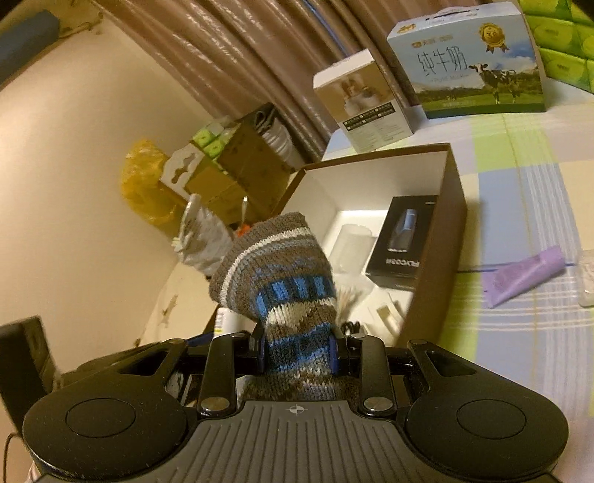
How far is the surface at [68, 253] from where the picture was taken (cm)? 111.8 centimeters.
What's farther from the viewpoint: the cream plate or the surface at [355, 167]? I don't see the cream plate anywhere in the frame.
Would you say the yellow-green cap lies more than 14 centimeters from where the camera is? I can't tell, because I don't see any yellow-green cap.
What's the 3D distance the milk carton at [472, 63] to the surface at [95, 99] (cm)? 182.3 centimeters.
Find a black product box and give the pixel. [401, 242]
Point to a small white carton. [366, 100]
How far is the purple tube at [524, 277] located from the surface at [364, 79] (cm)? 42.0 centimeters.
